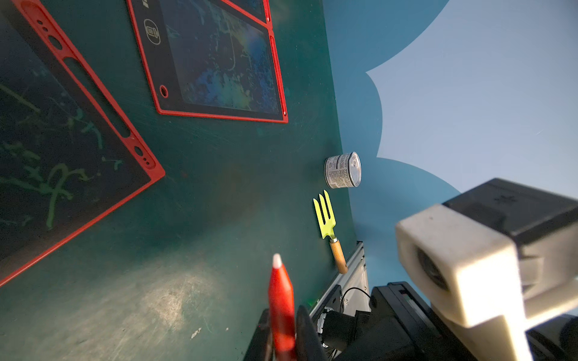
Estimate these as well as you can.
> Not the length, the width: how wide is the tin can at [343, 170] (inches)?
Looks like 3.4 inches.
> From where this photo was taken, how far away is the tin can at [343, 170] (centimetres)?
The depth is 43.4 centimetres.
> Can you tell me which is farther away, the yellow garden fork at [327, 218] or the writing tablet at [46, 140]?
The yellow garden fork sits farther back.
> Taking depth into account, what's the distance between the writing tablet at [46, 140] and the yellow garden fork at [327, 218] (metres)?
Estimated: 0.418 metres.
